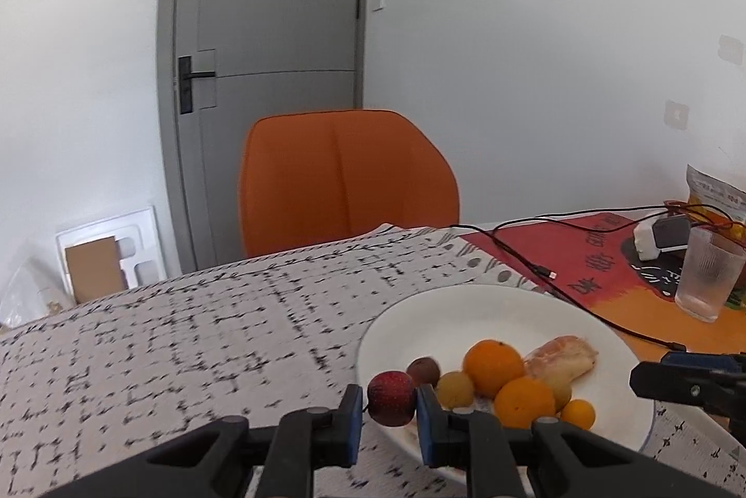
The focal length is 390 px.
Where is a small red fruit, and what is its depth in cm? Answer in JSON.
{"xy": [390, 392], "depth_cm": 14.0}
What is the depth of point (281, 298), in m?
0.369
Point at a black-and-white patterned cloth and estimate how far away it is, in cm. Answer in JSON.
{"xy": [78, 390], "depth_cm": 23.9}
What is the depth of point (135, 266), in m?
1.372
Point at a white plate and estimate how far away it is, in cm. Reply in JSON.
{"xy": [440, 324], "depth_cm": 31.0}
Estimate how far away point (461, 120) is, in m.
1.129
